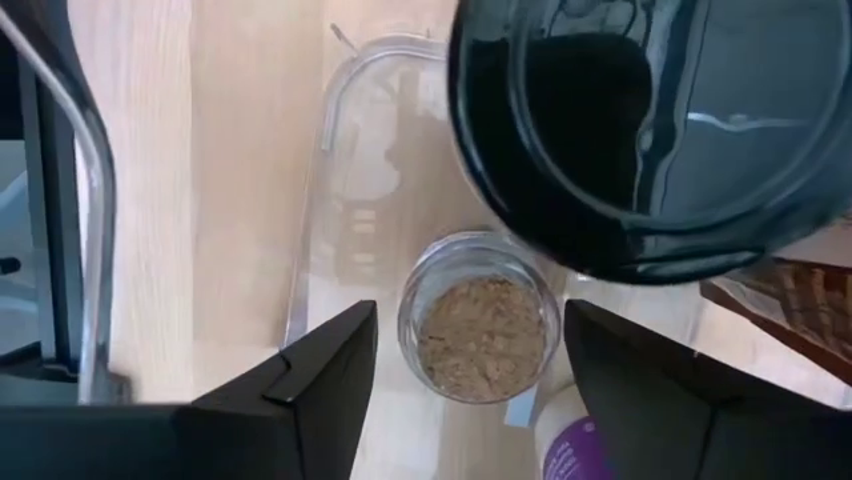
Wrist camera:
Query: One statement says the black-lidded jar at (651, 120) is right of the image centre; another says it is left. Which should be accepted, the first or the second?
Result: the first
Query: For the shortest reach from an image edge to the black-lidded jar at (651, 120), should the arm enter from the left or right edge?
Result: right
Query: Pulling a blind down over this picture from the top, which disappears first: the black-lidded jar at (651, 120) or the open jar at (482, 332)?
Result: the black-lidded jar
Query: If y increases upward from the bottom of the image, is the y of the black-lidded jar at (651, 120) minus the y of the open jar at (482, 332) negative or positive?
Result: positive
